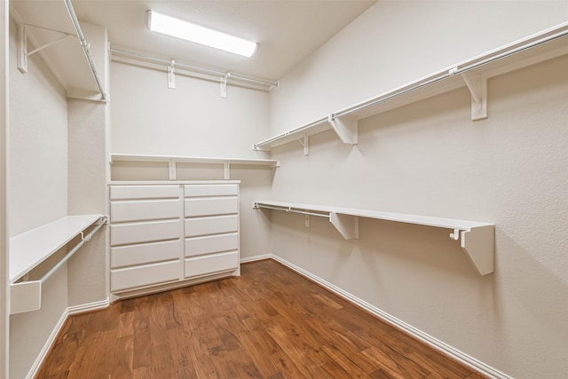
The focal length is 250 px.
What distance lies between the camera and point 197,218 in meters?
2.88

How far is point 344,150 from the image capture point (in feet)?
7.99

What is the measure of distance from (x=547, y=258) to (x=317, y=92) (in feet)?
7.67

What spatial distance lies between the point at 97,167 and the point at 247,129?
6.29 ft

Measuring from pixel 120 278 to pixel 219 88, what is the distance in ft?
8.36

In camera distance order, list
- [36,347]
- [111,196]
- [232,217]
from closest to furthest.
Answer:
[36,347], [111,196], [232,217]

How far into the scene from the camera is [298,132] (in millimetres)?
2820

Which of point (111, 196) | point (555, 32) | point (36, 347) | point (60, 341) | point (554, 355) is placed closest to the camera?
point (555, 32)

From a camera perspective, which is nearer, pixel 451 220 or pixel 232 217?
pixel 451 220

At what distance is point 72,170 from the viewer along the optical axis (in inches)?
88.3

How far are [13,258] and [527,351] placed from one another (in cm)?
236

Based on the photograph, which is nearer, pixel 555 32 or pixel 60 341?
pixel 555 32

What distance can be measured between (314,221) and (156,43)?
2575mm

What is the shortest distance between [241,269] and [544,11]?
3396 mm

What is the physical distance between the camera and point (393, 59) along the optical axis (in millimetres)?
1987

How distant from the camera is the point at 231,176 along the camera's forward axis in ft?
11.7

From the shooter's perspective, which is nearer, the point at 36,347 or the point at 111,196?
the point at 36,347

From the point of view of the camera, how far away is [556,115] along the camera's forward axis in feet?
3.98

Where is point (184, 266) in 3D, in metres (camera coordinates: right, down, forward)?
(-1.10, 0.85, 2.80)

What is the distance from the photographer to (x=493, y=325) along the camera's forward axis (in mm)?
1425

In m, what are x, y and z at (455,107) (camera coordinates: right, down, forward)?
(1.08, -0.51, 1.59)

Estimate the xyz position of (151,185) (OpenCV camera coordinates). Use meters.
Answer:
(-1.38, -0.04, 2.63)

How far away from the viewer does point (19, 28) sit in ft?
4.66
